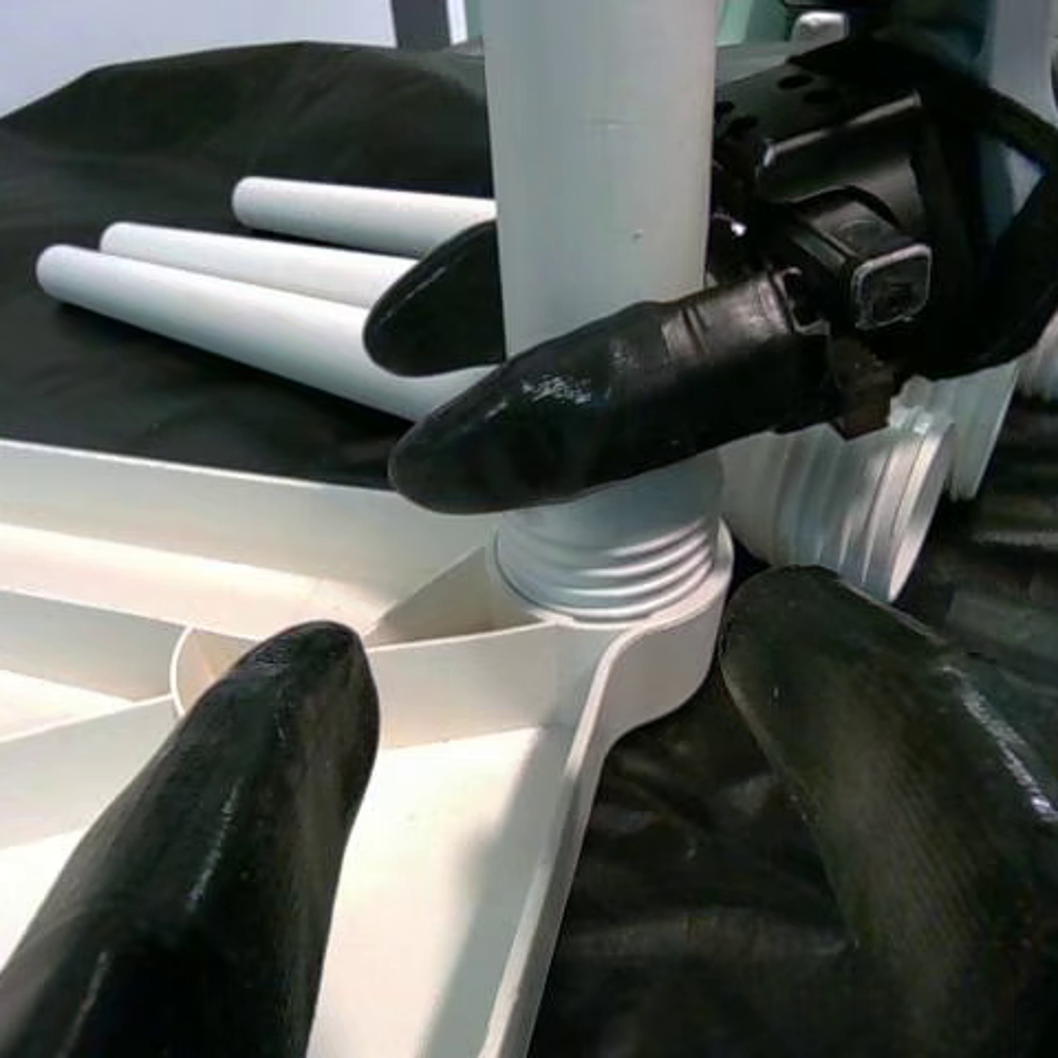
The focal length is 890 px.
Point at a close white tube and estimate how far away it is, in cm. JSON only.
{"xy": [294, 336], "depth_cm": 28.1}
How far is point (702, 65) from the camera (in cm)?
12.7
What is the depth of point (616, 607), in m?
0.16
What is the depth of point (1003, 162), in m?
0.14
